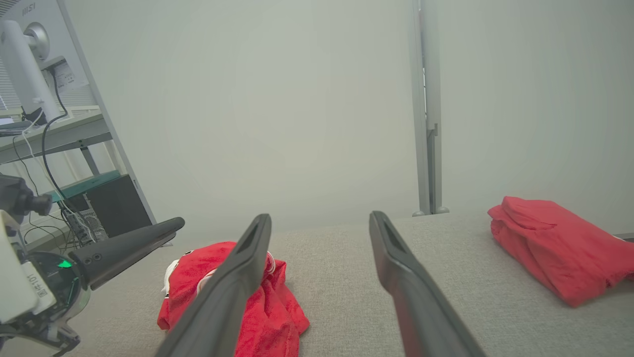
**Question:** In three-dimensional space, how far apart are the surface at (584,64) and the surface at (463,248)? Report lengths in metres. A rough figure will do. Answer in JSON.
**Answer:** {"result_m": 0.65}

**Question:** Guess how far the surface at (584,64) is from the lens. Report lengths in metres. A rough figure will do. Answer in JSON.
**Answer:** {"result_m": 0.57}

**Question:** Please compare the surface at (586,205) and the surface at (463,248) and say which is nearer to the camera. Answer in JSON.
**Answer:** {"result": "surface at (463,248)"}

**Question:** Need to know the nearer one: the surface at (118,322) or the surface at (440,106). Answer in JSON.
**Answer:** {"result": "surface at (118,322)"}

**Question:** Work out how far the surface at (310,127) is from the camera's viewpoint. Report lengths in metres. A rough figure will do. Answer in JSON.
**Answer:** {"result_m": 0.73}

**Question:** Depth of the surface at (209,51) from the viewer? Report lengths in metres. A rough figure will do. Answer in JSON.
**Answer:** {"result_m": 0.69}

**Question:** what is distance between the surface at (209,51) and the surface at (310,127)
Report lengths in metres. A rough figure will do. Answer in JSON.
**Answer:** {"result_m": 0.35}

